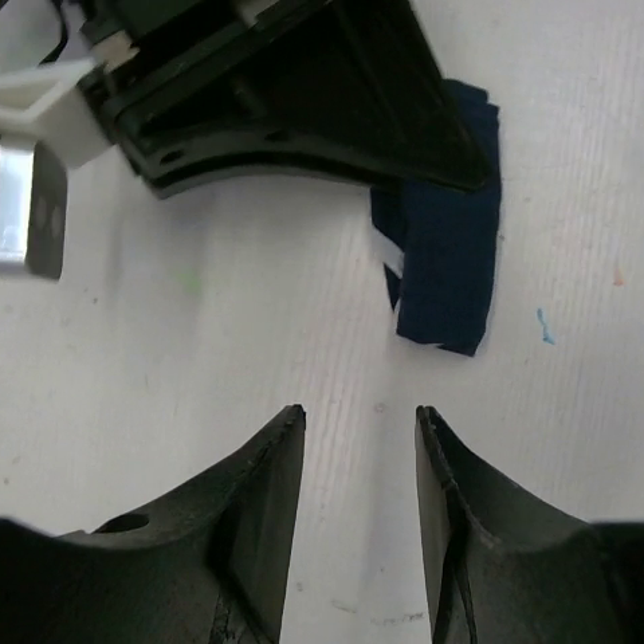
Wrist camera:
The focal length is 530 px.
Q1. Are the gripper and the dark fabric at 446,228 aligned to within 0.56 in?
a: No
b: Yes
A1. a

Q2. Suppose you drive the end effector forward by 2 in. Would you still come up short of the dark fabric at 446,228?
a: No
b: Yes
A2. b

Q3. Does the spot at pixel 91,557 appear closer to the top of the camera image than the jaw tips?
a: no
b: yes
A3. a

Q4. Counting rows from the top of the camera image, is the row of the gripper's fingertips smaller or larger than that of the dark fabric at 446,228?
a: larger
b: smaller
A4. a

